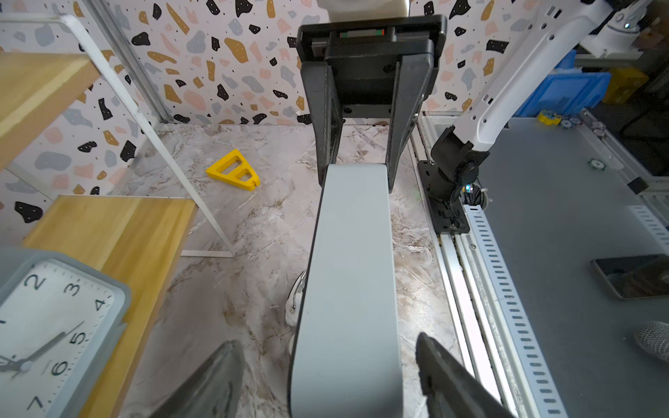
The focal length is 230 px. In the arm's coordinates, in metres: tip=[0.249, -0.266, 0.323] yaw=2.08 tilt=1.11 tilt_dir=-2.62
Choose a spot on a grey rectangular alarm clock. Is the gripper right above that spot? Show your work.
Grey rectangular alarm clock: at (63, 303)
Going straight down, the gripper lands at: (330, 350)
Offset right in the image ≈ -0.223 m
Offset up in the image ≈ 0.047 m
Image right, in the arm's axes = (cos(yaw), sin(yaw)) = (cos(2.08), sin(2.08)) = (-0.487, 0.873)
Image up, in the arm's axes = (-sin(yaw), cos(yaw)) = (-0.873, -0.487)
Move = offset right · image right + offset up · image up = -0.223 · (-0.487, 0.873) + 0.047 · (-0.873, -0.487) = (0.068, -0.218) m
New position = tip + move = (0.249, -0.266) + (0.068, -0.218) = (0.317, -0.484) m
Distance to move = √(0.068² + (-0.218)²) = 0.228 m
Lined up (within 0.02 m)? 0.228 ≥ 0.02, so no
